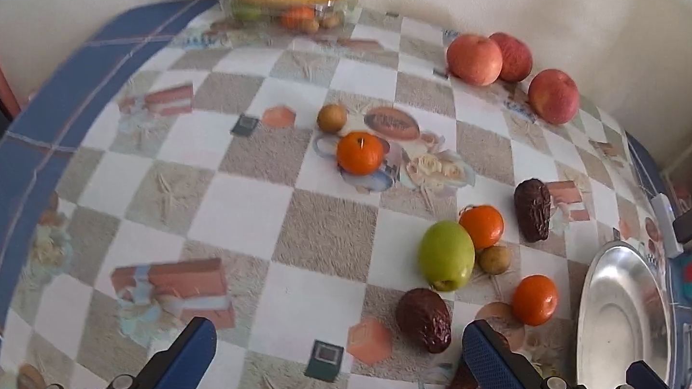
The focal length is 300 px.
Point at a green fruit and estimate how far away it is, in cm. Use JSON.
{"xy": [445, 253], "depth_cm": 18.0}
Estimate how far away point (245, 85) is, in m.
0.272
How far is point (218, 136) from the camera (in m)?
0.243
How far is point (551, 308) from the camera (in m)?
0.177
